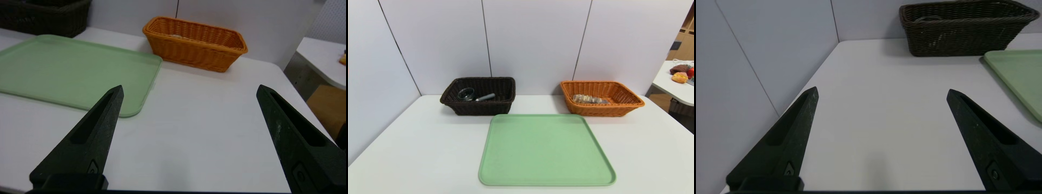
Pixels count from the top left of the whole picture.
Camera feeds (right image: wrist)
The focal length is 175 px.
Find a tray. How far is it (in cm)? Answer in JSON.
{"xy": [1020, 75], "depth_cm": 35.3}
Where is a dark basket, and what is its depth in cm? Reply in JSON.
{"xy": [963, 37], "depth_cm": 41.2}
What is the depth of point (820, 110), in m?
0.33
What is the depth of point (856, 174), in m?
0.22
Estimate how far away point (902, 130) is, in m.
0.27
